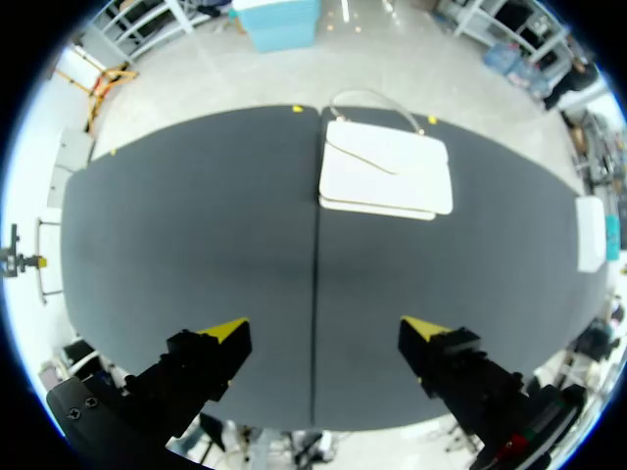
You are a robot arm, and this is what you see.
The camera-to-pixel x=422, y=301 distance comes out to 32.7 cm.
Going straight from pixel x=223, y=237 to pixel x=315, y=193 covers 17.2 cm.
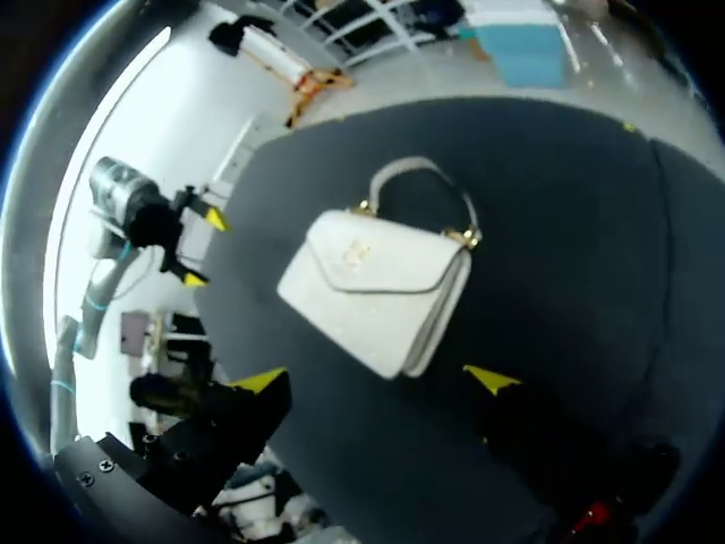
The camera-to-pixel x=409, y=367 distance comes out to 20.7 cm.
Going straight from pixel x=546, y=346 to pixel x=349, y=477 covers 27.9 cm.
